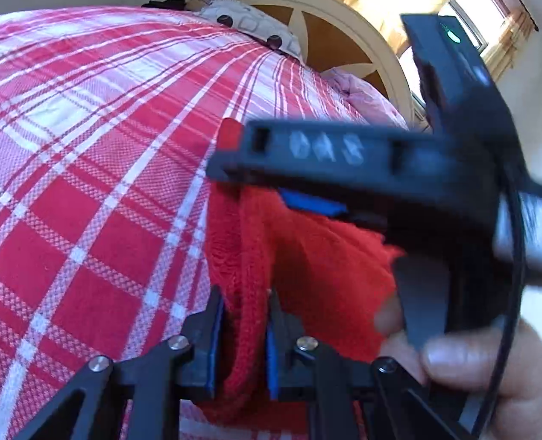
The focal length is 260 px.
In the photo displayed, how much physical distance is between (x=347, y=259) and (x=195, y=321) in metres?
0.142

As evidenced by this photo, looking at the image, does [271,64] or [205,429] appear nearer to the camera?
[205,429]

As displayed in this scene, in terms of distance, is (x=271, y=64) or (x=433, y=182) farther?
(x=271, y=64)

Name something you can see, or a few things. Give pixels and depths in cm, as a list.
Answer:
- plaid bed cover [58,175]: 11.2 cm
- red knitted garment [318,260]: 17.6 cm

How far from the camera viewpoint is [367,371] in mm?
70

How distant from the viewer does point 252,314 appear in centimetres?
9.9

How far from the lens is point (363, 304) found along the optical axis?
7.14 inches

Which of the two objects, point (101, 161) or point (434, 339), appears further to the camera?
point (101, 161)

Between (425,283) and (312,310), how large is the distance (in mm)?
79

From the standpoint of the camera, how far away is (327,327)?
0.151 metres

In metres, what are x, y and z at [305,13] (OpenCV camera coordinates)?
(0.265, -1.340, 1.302)

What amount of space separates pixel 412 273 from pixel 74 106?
246mm

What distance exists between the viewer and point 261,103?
1.255ft

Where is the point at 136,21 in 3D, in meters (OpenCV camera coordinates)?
(-0.262, -0.420, 0.371)

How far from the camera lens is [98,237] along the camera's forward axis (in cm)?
10.9

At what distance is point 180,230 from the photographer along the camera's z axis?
0.146 m

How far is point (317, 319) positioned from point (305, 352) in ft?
0.261

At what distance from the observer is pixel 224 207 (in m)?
0.141
